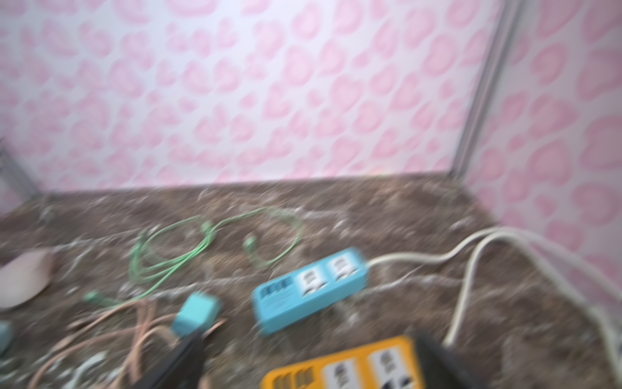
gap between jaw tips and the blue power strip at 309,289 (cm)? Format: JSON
{"result_cm": 21}
